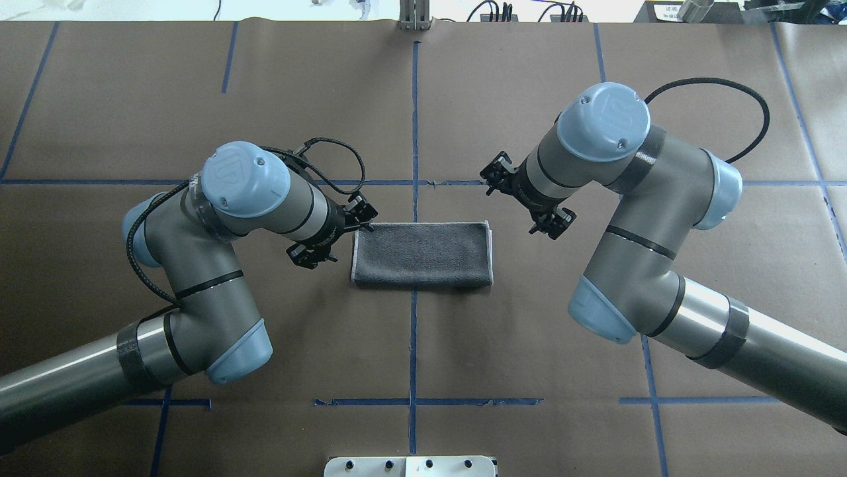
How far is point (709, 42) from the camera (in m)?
1.028
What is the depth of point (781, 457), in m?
0.736
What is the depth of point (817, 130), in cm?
94.3
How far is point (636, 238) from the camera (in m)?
0.471
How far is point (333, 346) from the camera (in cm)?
78.8
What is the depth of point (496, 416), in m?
0.749
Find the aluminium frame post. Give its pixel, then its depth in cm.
(414, 14), 99.2 cm
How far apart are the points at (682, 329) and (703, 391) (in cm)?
39.2
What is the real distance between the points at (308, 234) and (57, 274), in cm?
56.1
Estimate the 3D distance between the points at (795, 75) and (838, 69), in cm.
9.7
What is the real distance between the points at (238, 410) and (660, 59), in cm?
108.5
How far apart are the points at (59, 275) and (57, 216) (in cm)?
11.7
